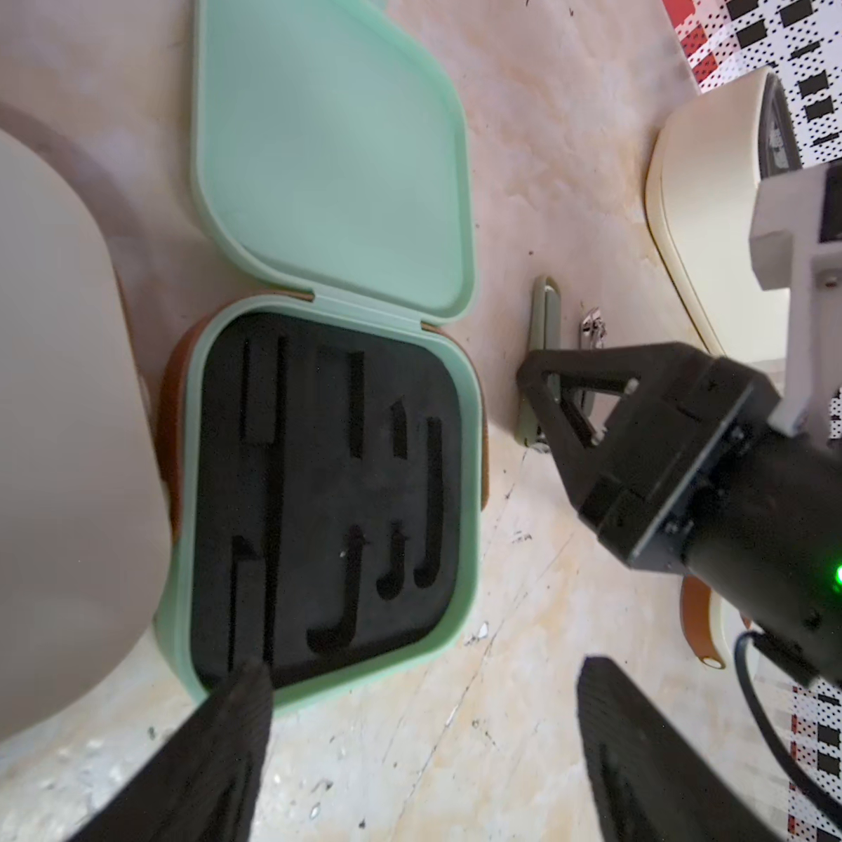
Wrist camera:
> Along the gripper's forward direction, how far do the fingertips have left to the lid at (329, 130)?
I'd say 4.8 in.
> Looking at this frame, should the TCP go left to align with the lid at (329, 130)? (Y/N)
Y
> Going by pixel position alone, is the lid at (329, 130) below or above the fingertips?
In the image, the lid at (329, 130) is above the fingertips.
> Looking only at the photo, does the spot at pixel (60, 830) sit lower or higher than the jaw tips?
The spot at pixel (60, 830) is lower in the photo.
